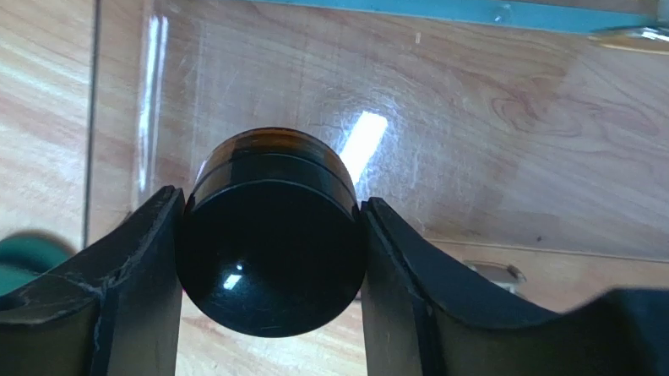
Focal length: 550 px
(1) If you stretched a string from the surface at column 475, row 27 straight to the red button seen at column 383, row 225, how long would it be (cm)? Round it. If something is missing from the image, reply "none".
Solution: none
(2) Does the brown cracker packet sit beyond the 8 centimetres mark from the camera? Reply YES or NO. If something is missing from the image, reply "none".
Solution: none
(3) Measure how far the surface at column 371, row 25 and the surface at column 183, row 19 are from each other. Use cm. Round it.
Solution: 9 centimetres
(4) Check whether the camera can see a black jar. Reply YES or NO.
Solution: YES
